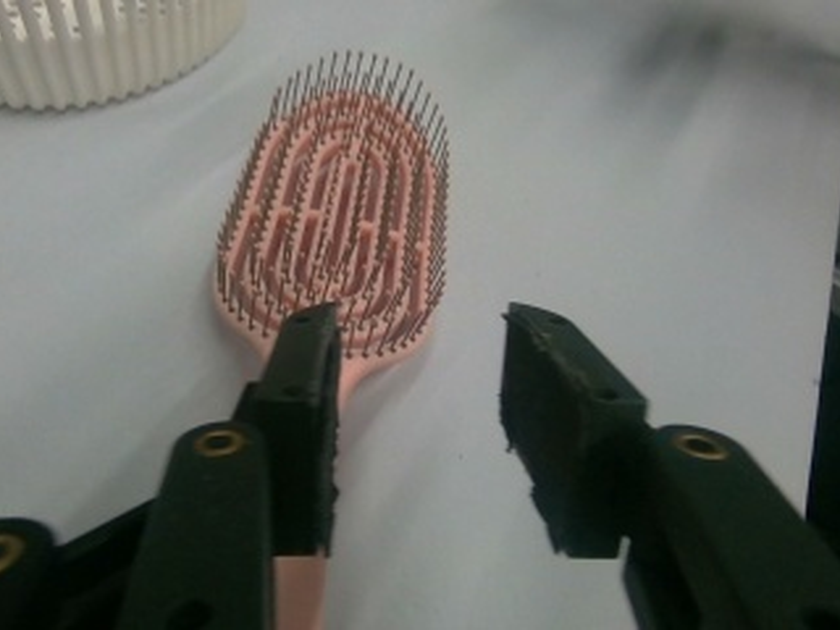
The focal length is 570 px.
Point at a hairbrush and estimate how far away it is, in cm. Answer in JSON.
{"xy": [334, 250], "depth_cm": 18.9}
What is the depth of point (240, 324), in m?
0.170
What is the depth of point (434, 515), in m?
0.159
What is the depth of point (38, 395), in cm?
15.7
